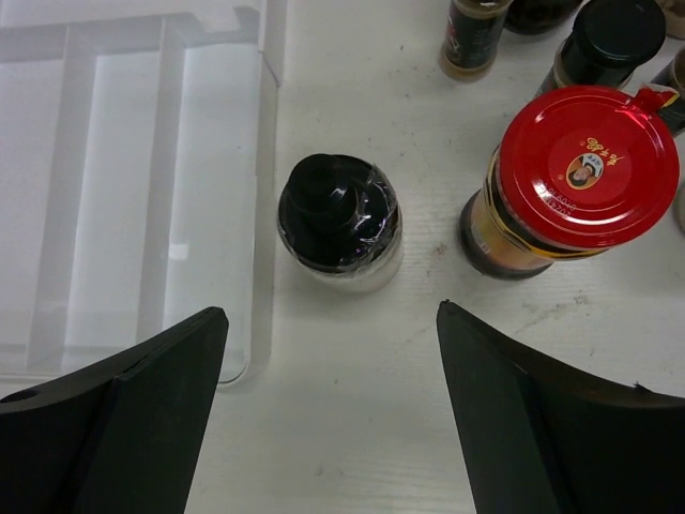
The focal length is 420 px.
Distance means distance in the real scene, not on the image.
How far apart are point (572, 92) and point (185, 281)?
269 millimetres

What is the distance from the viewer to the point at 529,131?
0.533ft

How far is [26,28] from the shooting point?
0.32 m

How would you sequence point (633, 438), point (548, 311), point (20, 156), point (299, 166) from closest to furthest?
1. point (633, 438)
2. point (299, 166)
3. point (548, 311)
4. point (20, 156)

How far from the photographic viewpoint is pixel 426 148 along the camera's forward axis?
0.31 meters

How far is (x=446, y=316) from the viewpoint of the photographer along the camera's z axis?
137 millimetres

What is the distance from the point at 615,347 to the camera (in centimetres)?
27.1

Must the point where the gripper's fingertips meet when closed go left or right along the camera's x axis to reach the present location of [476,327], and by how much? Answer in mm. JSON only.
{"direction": "right", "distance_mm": 41}

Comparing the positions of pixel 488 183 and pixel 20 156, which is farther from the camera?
pixel 20 156

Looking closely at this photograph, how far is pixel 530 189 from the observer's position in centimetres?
15.9

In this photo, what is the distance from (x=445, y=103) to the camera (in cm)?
31.1

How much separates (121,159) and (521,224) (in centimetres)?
30.9

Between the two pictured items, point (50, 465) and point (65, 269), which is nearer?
point (50, 465)

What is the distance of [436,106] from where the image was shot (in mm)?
312

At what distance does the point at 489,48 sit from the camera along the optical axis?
27.9 cm

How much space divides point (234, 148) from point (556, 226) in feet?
0.81

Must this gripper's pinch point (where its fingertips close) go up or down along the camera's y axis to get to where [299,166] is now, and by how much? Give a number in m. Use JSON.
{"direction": "up", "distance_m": 0.056}

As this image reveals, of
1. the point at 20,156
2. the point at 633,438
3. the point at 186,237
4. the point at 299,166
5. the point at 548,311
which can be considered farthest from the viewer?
the point at 20,156

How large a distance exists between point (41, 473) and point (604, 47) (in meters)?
0.25

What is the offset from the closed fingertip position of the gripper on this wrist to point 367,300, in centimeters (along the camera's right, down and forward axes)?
(2.1, 0.9, 14.8)

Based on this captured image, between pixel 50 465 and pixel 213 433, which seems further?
pixel 213 433

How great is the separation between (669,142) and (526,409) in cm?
13.7

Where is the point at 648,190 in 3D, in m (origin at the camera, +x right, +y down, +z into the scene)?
(0.112, -0.026, 0.153)

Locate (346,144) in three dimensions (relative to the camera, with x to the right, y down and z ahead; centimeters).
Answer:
(0.1, -8.8, 31.6)

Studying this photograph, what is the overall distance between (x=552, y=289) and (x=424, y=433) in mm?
129

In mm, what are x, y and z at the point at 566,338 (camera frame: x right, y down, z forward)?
(147, 52, 276)

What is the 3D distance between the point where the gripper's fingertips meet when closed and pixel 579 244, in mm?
96
